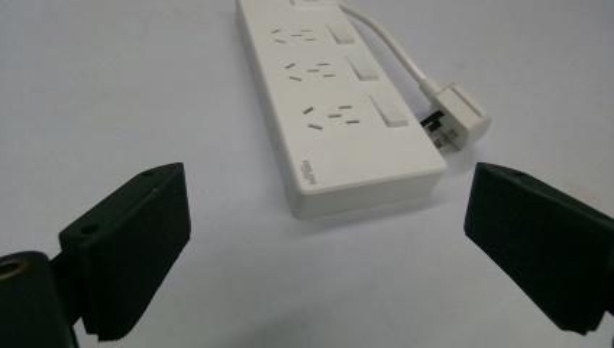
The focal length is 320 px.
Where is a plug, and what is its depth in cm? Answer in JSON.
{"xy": [461, 118], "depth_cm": 18.8}
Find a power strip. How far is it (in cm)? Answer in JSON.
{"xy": [356, 154], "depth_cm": 16.9}
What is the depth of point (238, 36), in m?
0.268
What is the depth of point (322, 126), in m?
0.179
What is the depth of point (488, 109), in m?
0.245
